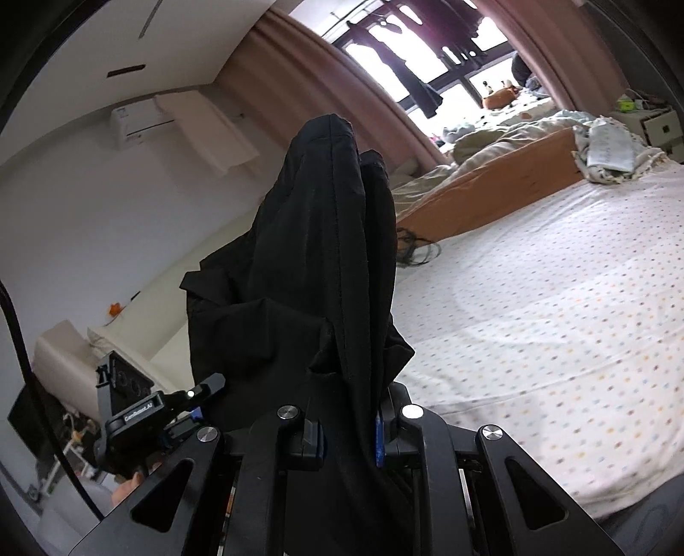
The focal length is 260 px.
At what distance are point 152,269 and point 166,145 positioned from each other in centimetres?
90.8

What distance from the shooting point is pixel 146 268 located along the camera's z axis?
102.0 centimetres

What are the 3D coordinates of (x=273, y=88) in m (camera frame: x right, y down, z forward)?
(-0.521, -1.487, 1.426)

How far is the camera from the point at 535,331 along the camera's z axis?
34.2 centimetres

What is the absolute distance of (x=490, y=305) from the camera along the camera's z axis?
47.7 cm

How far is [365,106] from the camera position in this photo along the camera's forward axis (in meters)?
1.327

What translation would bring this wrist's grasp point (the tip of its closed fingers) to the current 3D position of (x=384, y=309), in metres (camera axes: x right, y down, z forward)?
(0.015, -0.030, -0.021)

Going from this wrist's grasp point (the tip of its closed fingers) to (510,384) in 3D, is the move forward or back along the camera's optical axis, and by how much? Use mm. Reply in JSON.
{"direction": "forward", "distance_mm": 178}

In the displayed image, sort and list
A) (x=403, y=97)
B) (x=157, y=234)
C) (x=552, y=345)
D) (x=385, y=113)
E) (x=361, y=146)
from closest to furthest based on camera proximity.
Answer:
(x=552, y=345)
(x=157, y=234)
(x=385, y=113)
(x=361, y=146)
(x=403, y=97)

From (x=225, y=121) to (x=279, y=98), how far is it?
42.2 centimetres

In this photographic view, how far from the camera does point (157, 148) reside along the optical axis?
1.175 metres

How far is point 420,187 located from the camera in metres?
1.216

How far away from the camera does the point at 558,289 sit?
0.362 meters

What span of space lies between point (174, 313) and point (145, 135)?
4.119 ft

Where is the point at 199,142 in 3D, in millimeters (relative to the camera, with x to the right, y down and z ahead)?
(-867, -902, 1194)

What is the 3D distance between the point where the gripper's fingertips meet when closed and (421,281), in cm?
68.9

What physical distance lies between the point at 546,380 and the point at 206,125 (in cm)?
196.0

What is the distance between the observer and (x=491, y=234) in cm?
68.7

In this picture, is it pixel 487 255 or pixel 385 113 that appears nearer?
pixel 487 255

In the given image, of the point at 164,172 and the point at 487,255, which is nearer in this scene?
the point at 487,255

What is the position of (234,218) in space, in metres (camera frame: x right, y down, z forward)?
(-0.691, -0.472, 1.496)

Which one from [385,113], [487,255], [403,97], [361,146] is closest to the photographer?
[487,255]

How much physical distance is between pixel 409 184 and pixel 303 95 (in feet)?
3.287

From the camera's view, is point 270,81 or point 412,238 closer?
point 412,238

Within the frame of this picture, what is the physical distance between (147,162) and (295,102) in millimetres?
1071

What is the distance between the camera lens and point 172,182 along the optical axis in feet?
4.056

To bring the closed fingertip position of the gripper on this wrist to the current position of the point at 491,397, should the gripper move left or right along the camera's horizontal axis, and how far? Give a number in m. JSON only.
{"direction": "right", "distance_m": 0.207}
